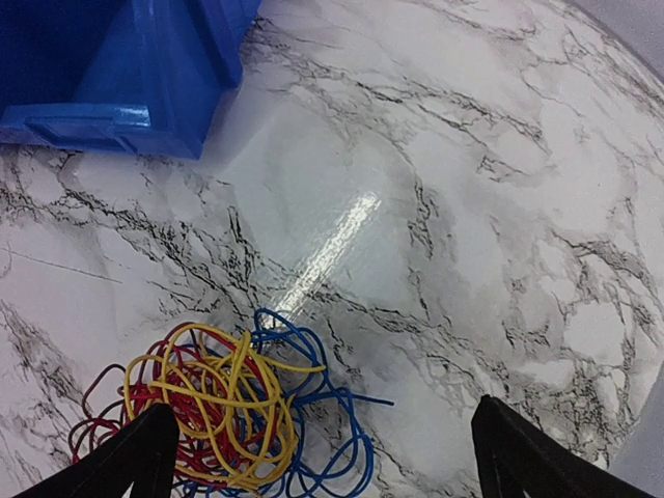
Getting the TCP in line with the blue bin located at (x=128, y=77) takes 0.140 m left and 0.104 m up.
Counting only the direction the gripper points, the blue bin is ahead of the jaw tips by 0.181 m.
